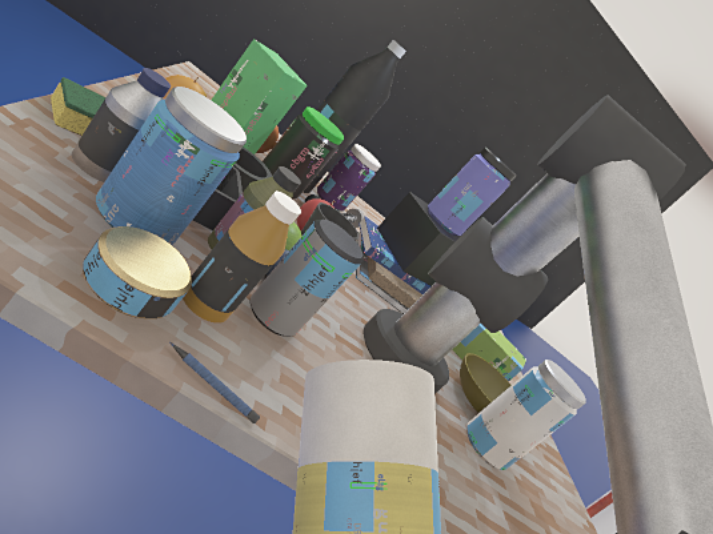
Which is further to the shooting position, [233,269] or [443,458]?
[443,458]

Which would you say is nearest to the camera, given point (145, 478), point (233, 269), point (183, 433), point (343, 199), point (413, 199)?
point (233, 269)

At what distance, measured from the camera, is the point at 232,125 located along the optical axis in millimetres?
515

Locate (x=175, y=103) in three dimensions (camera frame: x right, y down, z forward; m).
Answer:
(-0.161, -0.146, 0.465)

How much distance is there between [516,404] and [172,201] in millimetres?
469

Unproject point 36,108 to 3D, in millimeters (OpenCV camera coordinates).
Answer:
(-350, -174, 573)

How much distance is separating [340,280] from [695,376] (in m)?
0.319

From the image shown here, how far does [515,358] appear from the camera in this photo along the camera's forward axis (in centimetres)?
88.3

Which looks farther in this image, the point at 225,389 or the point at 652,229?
the point at 652,229

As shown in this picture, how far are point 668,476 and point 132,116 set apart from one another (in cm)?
55.4

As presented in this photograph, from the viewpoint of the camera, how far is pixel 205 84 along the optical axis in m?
1.082

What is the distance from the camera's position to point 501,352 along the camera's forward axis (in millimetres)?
877

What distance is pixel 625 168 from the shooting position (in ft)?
1.731

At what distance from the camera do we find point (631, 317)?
17.53 inches

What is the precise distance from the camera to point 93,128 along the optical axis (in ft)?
1.748

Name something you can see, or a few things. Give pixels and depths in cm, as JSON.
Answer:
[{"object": "bottle", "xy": [117, 123], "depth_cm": 52.4}, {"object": "jar", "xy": [305, 148], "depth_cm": 85.8}, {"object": "can", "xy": [136, 272], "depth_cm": 42.6}]

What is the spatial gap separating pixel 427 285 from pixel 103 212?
555 mm

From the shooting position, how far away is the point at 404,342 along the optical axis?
685 mm
